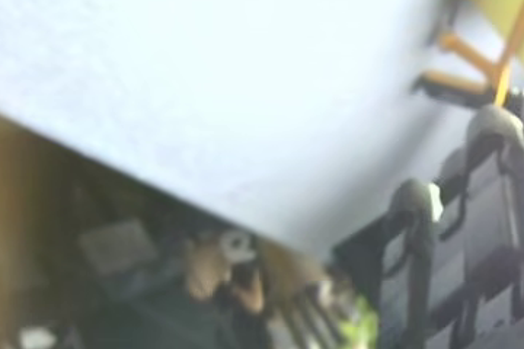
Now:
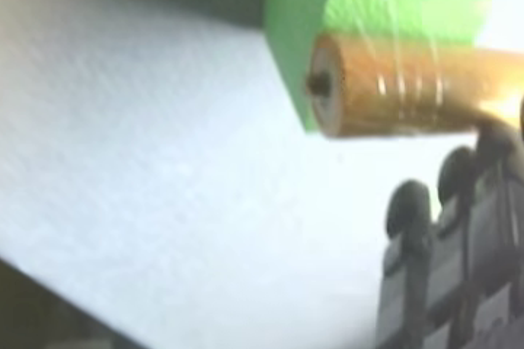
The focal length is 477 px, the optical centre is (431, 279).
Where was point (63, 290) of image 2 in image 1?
[14, 114]
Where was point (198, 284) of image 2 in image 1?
[147, 91]
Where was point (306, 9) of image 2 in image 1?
out of view
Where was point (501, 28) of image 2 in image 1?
out of view
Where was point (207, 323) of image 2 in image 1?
[177, 140]
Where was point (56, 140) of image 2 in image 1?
out of view
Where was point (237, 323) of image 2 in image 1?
[209, 137]
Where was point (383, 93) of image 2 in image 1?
out of view
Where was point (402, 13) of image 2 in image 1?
out of view
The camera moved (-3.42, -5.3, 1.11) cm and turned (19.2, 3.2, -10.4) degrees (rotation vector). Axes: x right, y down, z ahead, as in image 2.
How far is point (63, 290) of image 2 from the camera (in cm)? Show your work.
Same point in image 1: (14, 114)
Lens distortion: too large to triangulate
Depth by eye ≈ 27.4 cm
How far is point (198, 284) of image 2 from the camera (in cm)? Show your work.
Same point in image 1: (147, 91)
Lens distortion: small
Without the rotation = (147, 91) rotated by (-19.2, -3.2, 10.4) degrees = (159, 209)
Parallax in y = 209 - 284 = -75 px
Pixels from centre = 209 - 279 = -70 px
Depth = (focal length × move down - pixels from centre × move ahead) / parallax = (477 × (-5.3) - (-70) × 1.11) / (-75) = (-2528.1 - (-77.7)) / (-75) = -2450.4 / (-75) = 32.7 cm
